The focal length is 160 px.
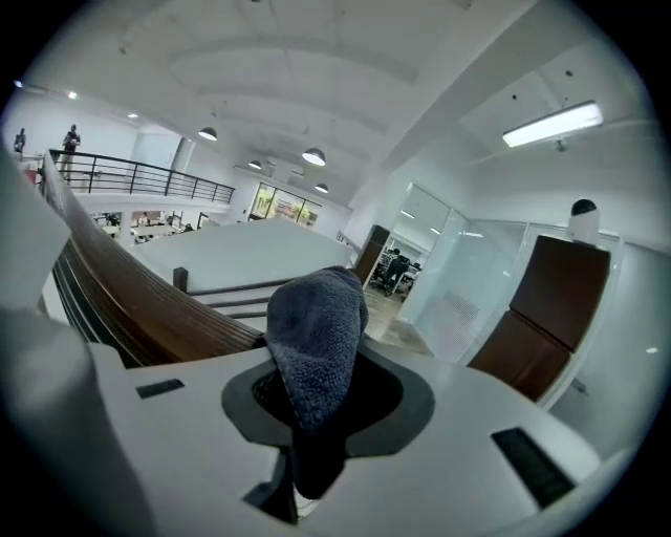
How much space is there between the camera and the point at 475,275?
191.6 cm

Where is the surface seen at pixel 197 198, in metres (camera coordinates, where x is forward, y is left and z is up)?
(4.996, 5.581, 2.636)

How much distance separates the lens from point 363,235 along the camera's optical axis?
260.0cm

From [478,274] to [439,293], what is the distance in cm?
78.1

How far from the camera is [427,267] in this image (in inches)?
104.87

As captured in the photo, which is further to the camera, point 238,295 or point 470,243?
point 470,243

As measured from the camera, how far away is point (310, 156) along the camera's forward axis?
292.6cm

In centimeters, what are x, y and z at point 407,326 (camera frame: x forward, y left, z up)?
(270.0, -136.8, -119.2)

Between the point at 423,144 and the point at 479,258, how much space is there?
75.33 inches

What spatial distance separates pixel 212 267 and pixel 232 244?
0.43 m

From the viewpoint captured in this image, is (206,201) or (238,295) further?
(206,201)

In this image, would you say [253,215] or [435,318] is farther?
[253,215]

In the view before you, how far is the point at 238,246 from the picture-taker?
156.6 cm

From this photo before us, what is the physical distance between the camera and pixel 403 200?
2.38 metres

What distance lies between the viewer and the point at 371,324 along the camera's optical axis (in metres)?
2.29

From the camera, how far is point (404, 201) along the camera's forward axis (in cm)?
237.9

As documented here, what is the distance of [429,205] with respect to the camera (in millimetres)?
2491

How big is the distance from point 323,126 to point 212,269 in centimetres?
379.2

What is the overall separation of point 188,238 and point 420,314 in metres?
3.92

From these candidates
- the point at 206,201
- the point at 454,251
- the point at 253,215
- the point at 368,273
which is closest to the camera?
the point at 368,273

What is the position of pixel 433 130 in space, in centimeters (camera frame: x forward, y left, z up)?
(92.6, -80.0, 107.3)

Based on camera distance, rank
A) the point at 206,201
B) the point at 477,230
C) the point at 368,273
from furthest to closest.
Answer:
the point at 206,201 > the point at 477,230 > the point at 368,273

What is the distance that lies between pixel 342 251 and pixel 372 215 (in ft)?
4.11
